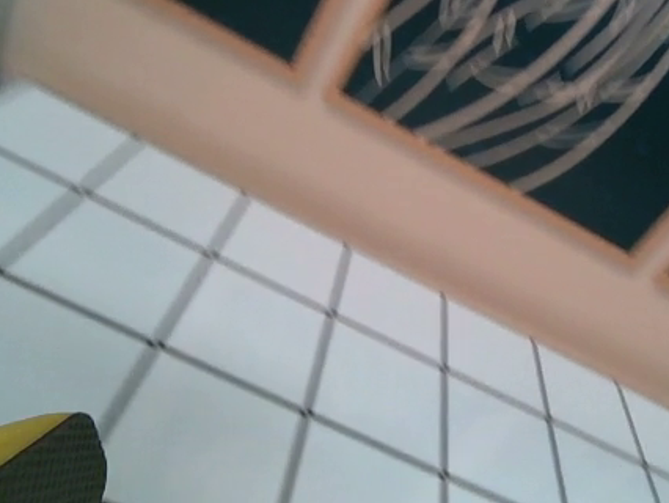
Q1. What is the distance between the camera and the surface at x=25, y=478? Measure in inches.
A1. 3.3 inches

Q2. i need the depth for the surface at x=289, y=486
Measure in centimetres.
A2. 35.0 centimetres

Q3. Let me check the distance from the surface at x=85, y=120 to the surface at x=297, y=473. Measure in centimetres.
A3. 33.6 centimetres

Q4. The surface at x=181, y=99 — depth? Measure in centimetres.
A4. 53.1 centimetres

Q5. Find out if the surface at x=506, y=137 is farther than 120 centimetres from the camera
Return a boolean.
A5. false

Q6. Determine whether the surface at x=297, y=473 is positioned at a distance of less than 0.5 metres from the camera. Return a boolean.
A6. true

